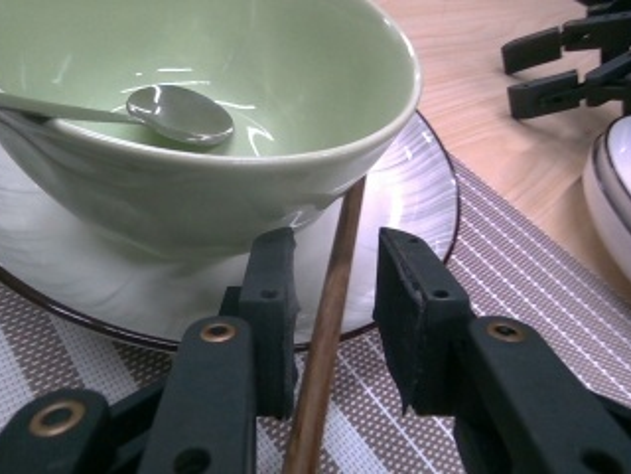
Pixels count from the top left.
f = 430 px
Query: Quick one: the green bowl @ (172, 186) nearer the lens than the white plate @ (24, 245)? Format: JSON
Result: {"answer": true}
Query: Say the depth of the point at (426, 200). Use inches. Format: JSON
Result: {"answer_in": 6.7}
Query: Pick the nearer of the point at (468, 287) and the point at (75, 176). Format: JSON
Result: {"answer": "point at (75, 176)"}
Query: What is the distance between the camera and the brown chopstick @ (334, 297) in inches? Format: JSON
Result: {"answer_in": 3.8}
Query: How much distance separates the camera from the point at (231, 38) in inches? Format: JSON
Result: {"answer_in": 6.6}
